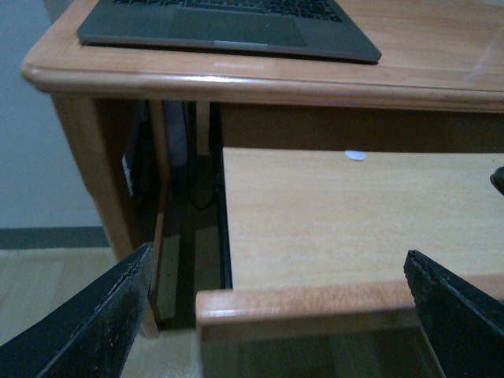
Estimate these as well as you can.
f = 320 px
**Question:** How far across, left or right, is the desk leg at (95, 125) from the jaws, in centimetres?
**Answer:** Left by 16.3 centimetres

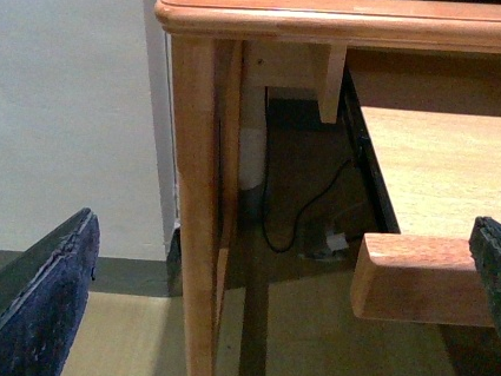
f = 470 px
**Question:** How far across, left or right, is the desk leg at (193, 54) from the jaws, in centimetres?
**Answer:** Left by 4.9 centimetres

